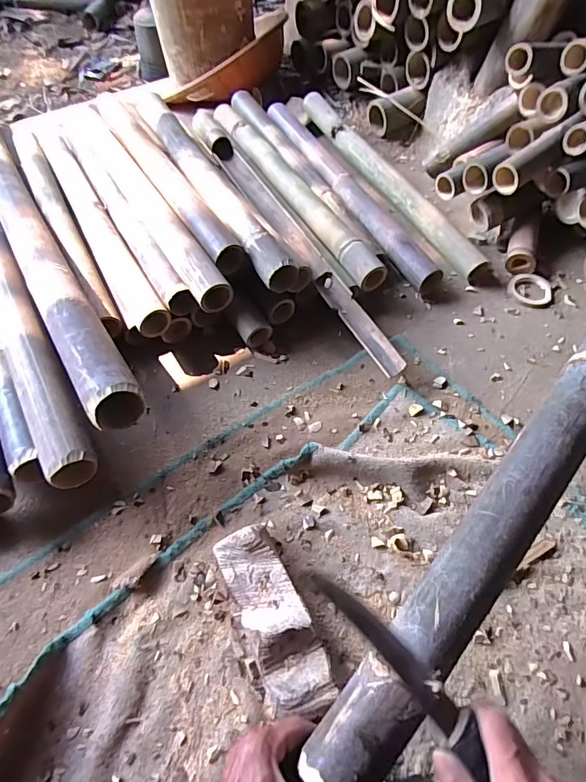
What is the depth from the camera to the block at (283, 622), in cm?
54.0
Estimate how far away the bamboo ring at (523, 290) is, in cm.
84.9
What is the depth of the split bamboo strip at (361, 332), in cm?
75.6
